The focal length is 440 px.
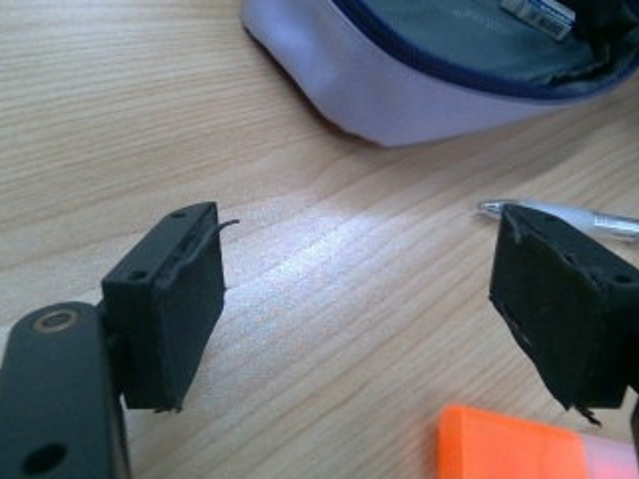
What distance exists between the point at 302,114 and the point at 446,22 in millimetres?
114

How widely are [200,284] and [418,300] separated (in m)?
0.083

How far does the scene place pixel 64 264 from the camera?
118mm

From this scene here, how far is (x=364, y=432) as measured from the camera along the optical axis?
0.120 m

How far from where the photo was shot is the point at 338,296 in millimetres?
138

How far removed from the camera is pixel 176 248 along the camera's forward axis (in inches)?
3.13

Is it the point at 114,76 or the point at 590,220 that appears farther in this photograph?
the point at 590,220

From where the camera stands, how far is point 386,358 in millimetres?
133

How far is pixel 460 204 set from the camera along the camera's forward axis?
17.5cm

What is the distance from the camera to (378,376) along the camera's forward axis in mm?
129

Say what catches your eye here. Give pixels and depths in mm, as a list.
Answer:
- pen (608, 226): 185 mm
- highlighter (518, 450): 114 mm

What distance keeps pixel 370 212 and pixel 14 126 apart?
11.6 cm

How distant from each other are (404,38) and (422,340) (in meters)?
0.095

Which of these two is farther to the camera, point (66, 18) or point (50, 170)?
point (66, 18)

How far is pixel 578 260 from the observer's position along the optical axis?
7.5 centimetres

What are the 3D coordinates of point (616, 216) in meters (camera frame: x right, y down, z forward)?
(0.134, -0.010, 0.190)

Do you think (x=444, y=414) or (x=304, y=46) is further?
(x=304, y=46)

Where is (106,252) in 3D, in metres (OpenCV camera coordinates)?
(-0.059, 0.004, 0.123)
